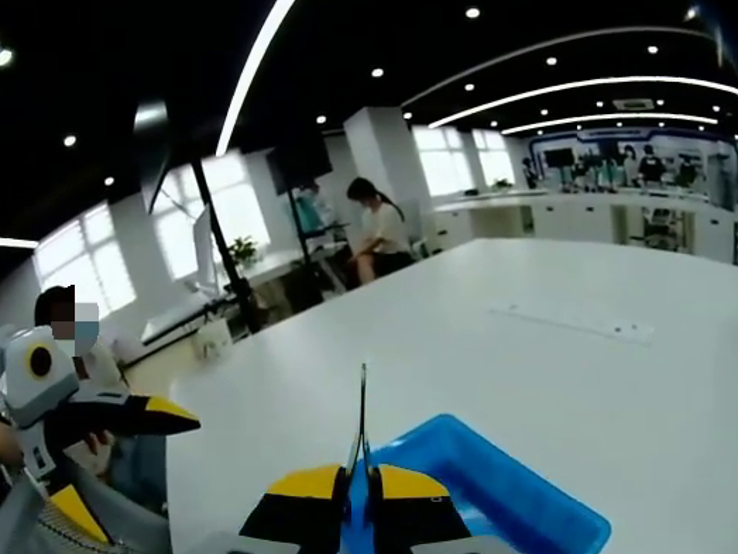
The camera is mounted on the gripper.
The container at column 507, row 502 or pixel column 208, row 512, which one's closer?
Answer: The container at column 507, row 502.
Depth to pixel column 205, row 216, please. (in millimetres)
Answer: 714 mm.
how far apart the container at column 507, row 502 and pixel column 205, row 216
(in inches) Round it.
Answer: 33 in.
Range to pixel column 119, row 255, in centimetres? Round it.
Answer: 298 cm.
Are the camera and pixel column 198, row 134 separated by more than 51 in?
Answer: Yes.
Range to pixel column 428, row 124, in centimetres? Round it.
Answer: 500 cm.
